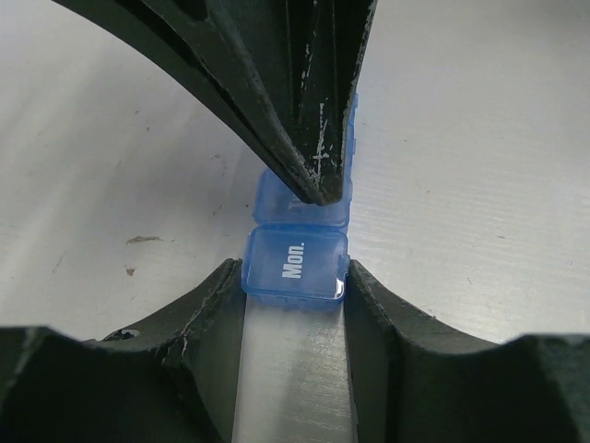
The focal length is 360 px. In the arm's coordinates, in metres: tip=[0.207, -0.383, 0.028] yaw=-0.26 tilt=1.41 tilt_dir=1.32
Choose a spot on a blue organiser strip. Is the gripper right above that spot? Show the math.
Blue organiser strip: at (296, 257)
Going straight down, the gripper lands at: (295, 268)
Gap right in the image ~ 0.001 m
Gap up in the image ~ -0.002 m
Image right, in the arm's axes = (cos(yaw), sin(yaw)) = (cos(-0.26), sin(-0.26)) = (0.966, -0.257)
Image up, in the arm's axes = (-sin(yaw), cos(yaw)) = (0.257, 0.966)
Move = gap right * image right + gap up * image up = 0.001 * (0.966, -0.257) + (-0.002) * (0.257, 0.966) = (0.000, -0.002) m
Target = tip + move = (0.207, -0.383) + (0.000, -0.002) = (0.207, -0.385) m
Length of the move = sqrt(0.000**2 + (-0.002)**2) = 0.002 m
Lined up (within 0.02 m)? 0.002 < 0.02, so yes
